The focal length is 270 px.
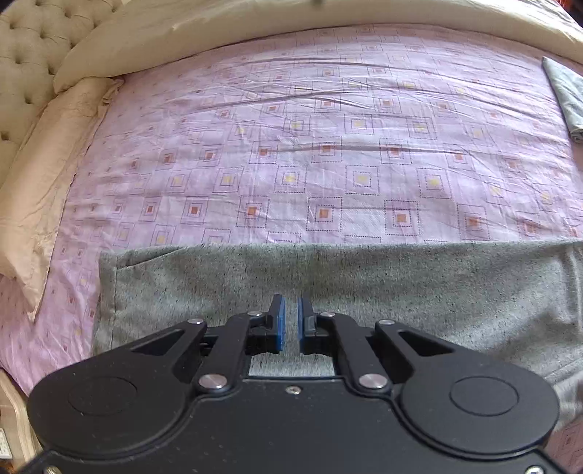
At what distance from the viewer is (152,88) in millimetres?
511

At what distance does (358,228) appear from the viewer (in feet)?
0.892

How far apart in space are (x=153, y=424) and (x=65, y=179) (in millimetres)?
692

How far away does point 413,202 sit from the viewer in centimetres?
26.8

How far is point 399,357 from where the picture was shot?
2.82 inches

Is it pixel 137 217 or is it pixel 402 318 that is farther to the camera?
pixel 137 217

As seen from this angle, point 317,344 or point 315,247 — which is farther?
point 315,247

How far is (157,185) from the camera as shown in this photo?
365mm

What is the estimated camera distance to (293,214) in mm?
295

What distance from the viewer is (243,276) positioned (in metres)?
0.265

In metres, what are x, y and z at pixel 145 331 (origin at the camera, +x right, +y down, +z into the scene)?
(-0.166, 0.104, 0.258)

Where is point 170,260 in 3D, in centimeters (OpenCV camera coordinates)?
(-14.2, 2.5, 28.9)

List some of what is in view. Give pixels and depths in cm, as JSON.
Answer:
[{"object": "bed", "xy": [328, 146], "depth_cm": 31.7}]

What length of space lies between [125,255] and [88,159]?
1.221ft

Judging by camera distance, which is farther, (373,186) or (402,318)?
(373,186)

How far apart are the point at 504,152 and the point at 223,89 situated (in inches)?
17.98

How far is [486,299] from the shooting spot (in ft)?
0.685

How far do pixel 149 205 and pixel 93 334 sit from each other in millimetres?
211
